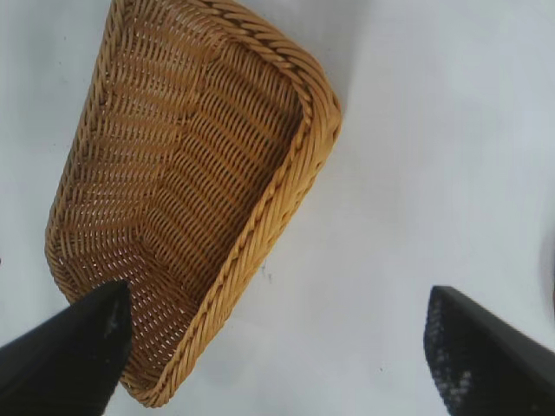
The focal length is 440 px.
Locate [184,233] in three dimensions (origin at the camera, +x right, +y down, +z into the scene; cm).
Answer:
(-8.4, 2.3, 37.8)

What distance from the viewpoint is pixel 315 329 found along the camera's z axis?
0.320 meters

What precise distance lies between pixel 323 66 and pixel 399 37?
0.053m

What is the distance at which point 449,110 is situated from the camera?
258mm

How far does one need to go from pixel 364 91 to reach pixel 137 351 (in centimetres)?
25.8

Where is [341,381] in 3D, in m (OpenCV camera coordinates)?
(0.042, 0.124, 0.314)

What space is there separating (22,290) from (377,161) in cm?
48.8

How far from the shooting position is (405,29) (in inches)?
10.49

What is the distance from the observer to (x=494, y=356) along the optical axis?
0.088 m

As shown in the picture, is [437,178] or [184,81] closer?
[437,178]

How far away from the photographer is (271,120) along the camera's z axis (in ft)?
1.034

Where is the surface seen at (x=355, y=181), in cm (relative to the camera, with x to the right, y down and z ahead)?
(4.9, -1.7, 29.2)

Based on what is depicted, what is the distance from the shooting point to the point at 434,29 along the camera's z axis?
258 millimetres

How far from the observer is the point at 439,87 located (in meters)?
0.259

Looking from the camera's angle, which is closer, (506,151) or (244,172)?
(506,151)

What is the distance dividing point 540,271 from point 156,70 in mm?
281

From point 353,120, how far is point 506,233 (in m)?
0.114

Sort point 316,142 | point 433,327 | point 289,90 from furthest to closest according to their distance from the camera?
point 289,90 > point 316,142 > point 433,327

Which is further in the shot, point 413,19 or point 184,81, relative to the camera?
point 184,81

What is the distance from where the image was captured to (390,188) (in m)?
0.280

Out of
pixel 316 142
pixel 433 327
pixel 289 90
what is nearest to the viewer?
pixel 433 327

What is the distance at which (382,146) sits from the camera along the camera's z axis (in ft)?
0.920

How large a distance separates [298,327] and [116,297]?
0.236 metres
